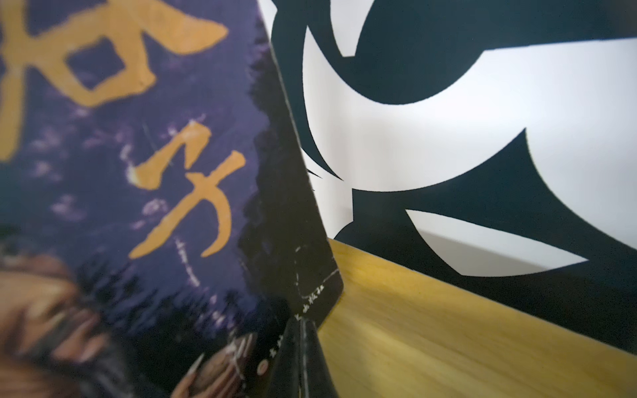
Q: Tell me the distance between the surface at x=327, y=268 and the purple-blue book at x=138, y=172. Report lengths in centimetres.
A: Roughly 8.3 centimetres.
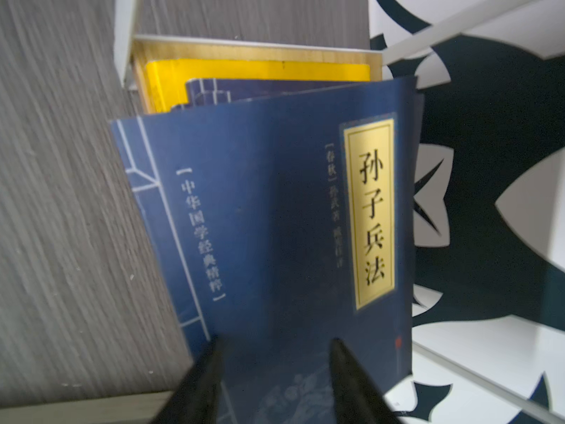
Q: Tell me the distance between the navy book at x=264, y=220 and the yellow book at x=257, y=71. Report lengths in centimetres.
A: Roughly 7.8 centimetres.
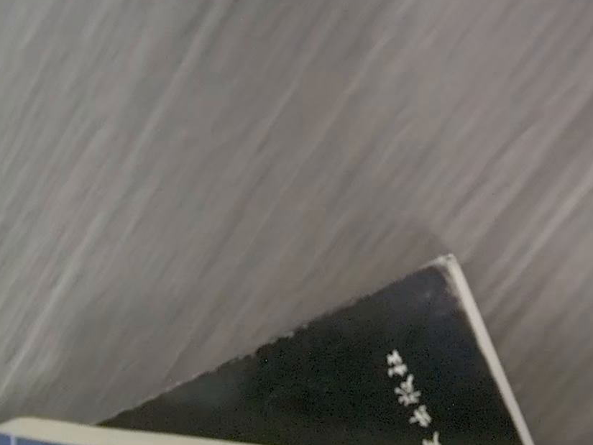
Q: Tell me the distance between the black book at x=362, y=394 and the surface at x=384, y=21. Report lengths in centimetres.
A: Roughly 7.4 centimetres.
